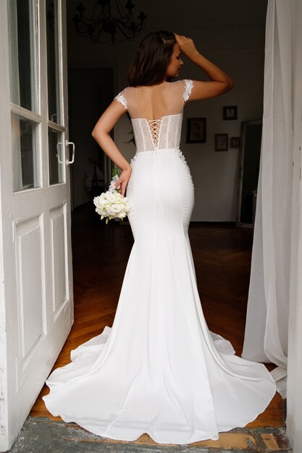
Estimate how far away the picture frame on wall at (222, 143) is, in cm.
733.2
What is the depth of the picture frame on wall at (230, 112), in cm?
726.2
